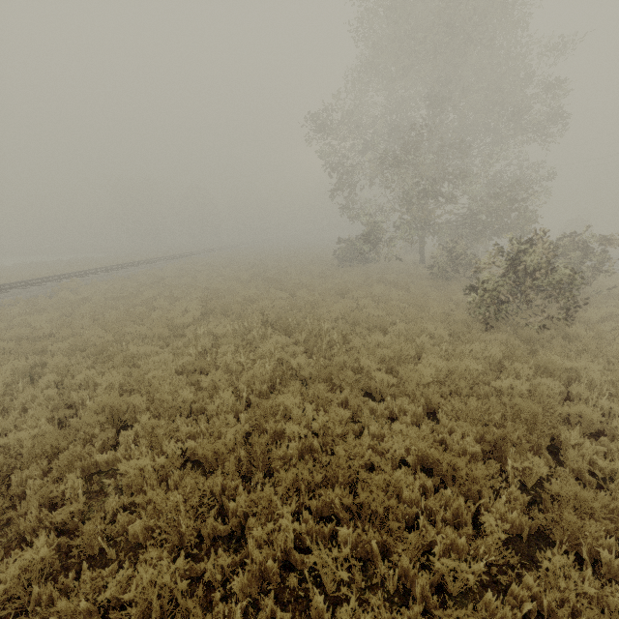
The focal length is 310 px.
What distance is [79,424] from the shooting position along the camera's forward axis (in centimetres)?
563

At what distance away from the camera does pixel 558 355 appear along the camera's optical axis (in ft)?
25.3

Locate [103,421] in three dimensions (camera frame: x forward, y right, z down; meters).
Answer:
(5.69, -3.78, 2.05)

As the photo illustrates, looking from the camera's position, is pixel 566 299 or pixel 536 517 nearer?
pixel 536 517

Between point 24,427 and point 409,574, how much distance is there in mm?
6304

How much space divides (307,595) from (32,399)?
716 cm

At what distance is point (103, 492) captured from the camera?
4.65 m

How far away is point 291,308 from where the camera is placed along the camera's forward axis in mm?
13148

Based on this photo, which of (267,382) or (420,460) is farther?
(267,382)

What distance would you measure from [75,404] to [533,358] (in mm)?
10916

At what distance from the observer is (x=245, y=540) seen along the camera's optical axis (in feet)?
12.7

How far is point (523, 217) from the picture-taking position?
1866cm

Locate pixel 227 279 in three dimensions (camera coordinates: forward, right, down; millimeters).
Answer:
(20641, -5450, -2032)

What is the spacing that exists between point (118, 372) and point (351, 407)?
5.78 m

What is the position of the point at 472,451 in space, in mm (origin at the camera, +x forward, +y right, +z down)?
(4945, 2604, 2264)

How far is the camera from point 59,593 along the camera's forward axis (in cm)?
323

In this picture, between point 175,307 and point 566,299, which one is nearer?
point 566,299

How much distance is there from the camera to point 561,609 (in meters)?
2.79

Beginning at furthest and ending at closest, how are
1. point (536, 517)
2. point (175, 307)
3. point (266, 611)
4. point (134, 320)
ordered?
1. point (175, 307)
2. point (134, 320)
3. point (536, 517)
4. point (266, 611)

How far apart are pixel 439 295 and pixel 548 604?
12.0 metres

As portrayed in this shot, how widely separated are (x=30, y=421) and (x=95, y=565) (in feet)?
11.4

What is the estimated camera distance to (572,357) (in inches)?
304

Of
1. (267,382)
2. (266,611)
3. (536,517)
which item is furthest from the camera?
(267,382)
